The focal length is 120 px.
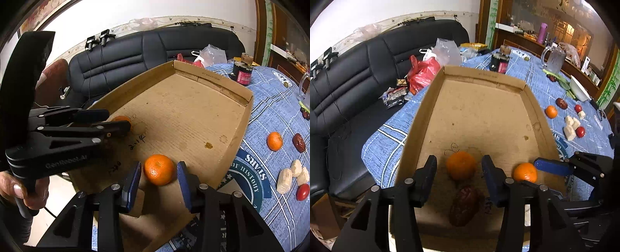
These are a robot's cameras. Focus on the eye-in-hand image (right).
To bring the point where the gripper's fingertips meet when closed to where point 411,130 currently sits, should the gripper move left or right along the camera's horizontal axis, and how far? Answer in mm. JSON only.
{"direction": "left", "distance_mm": 55}

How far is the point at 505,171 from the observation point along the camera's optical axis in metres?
0.145

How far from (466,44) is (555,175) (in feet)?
3.954

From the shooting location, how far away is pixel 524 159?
0.523 feet

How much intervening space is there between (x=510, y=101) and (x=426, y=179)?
9.22 inches

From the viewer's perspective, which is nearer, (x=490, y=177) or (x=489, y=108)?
(x=490, y=177)

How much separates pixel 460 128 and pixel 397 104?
64.3cm

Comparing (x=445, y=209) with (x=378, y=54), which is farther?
(x=378, y=54)

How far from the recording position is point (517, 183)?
7.4 centimetres

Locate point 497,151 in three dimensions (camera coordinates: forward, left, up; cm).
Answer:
(16.4, -5.6, -3.5)

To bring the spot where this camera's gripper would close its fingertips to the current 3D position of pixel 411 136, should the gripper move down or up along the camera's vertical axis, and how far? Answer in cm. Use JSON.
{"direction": "up", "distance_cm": 2.4}

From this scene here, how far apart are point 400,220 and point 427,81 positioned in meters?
0.655

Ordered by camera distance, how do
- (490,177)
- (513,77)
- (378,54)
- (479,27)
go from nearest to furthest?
(490,177) < (513,77) < (378,54) < (479,27)

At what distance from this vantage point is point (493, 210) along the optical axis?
114mm

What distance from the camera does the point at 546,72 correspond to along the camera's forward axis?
39.7cm

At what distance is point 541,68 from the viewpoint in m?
0.436

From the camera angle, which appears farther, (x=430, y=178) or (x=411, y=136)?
(x=411, y=136)

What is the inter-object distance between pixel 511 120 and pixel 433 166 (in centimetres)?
16.5

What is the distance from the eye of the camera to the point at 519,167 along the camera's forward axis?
0.130m

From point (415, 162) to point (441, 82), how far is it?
0.564 ft

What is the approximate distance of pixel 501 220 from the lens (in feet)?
0.346

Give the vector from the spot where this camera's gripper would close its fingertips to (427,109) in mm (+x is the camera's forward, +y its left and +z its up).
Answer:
(47, 49, 62)

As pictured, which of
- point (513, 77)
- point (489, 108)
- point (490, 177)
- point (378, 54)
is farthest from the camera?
point (378, 54)

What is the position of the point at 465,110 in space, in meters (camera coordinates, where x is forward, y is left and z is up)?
(0.207, -0.011, 0.029)

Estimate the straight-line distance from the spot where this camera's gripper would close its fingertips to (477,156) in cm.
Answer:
3.6

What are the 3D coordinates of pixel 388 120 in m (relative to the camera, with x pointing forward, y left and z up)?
(0.197, 0.132, 0.012)

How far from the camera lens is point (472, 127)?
186 millimetres
